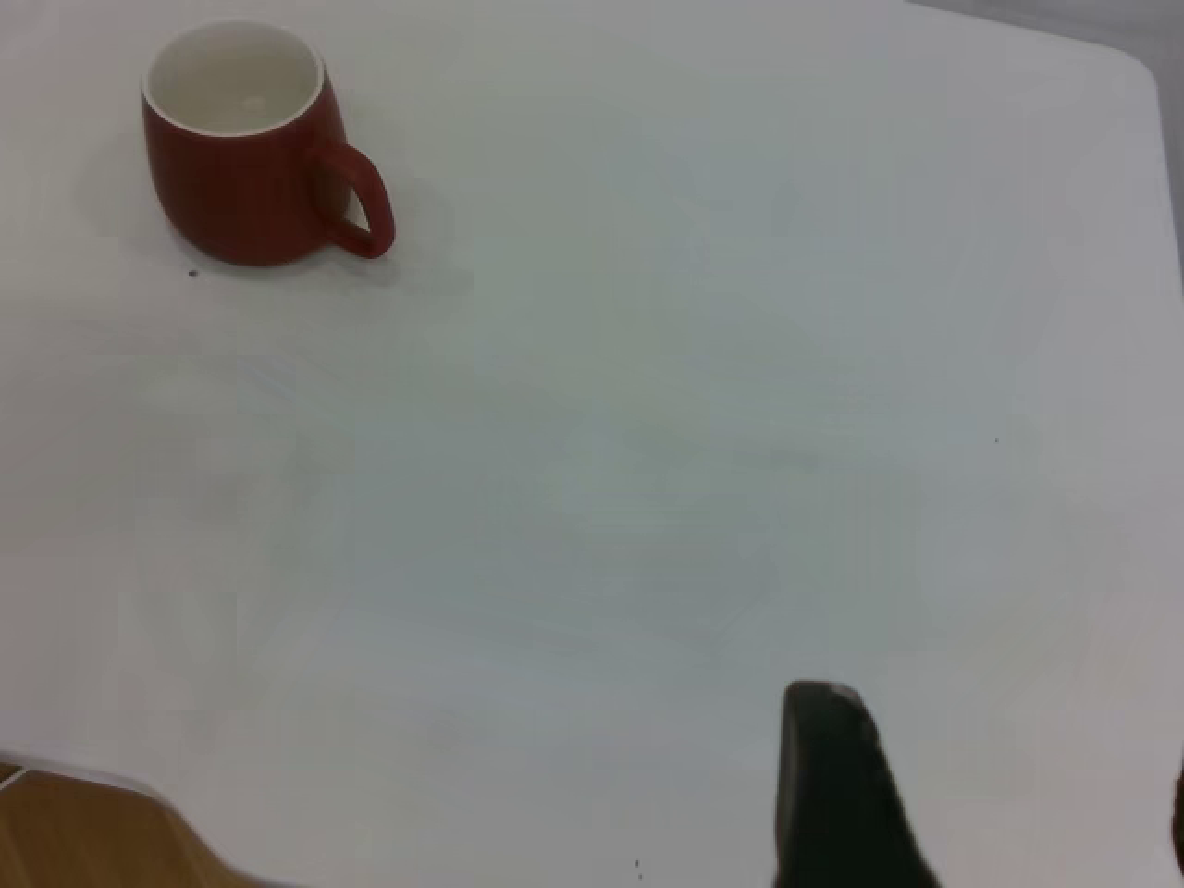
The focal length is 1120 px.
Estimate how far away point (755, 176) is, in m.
0.647
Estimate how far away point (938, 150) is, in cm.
67.0
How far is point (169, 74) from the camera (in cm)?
53.4
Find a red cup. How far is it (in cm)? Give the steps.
Location: (243, 176)
Edges: (162, 203), (339, 115)
Size in the image = √((339 - 162)² + (203 - 115)²) = 198 px
Physical size ≈ 9.8 cm
Depth = focal length · physical size / size in the image = 1120 · 9.8 / 198 = 55.4 cm
